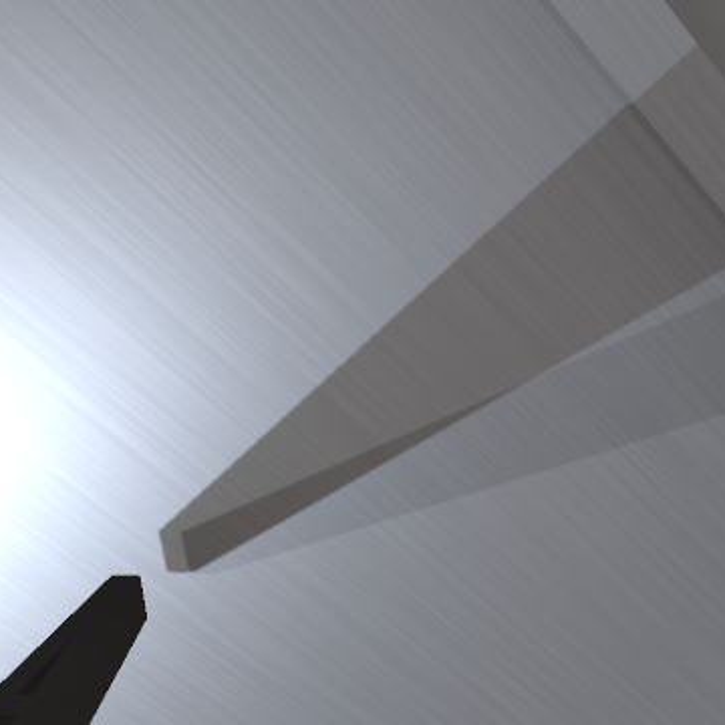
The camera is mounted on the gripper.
The sideways and vertical offset from the gripper's axis to the spot at pixel (528, 699) is 0.9 centimeters to the right and 2.4 centimeters down.
